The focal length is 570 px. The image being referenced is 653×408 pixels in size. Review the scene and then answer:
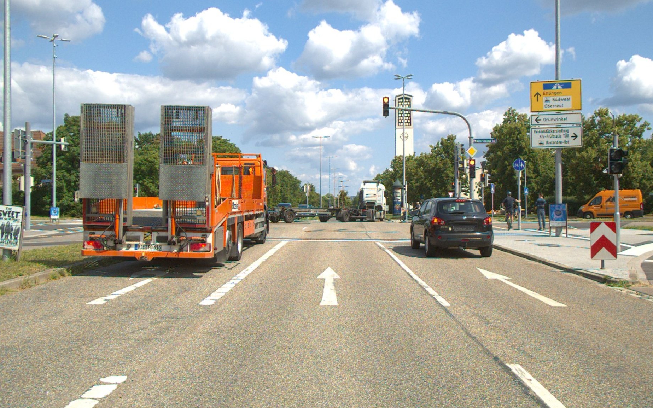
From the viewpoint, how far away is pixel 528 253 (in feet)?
50.7

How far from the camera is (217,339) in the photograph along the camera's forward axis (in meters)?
6.30

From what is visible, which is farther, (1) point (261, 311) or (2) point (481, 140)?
(2) point (481, 140)

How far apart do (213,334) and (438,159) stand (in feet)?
220

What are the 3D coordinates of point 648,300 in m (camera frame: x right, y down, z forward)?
(4.99, 1.43, 8.78)

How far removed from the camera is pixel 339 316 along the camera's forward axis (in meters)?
7.52

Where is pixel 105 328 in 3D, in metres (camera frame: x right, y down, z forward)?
(-2.62, 1.41, 6.81)

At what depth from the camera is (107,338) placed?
21.0 feet

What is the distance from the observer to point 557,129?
22.6 meters

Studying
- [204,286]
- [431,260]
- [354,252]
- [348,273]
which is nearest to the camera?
[204,286]

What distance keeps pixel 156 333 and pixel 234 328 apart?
2.93 ft

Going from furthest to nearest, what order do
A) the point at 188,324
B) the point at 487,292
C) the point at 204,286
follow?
the point at 204,286 > the point at 487,292 > the point at 188,324

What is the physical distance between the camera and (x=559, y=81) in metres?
22.2

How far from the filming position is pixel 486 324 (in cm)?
704

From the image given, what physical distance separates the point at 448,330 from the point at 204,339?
282 centimetres

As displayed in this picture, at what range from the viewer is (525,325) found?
7054 mm

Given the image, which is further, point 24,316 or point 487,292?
point 487,292

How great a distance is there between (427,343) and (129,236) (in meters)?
7.06

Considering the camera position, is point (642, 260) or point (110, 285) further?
point (642, 260)

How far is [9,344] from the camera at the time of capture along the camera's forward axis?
6118mm

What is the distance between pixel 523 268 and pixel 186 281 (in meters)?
7.47

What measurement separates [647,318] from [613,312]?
506mm

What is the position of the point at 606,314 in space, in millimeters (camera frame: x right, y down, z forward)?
(3839, 1436, 7770)
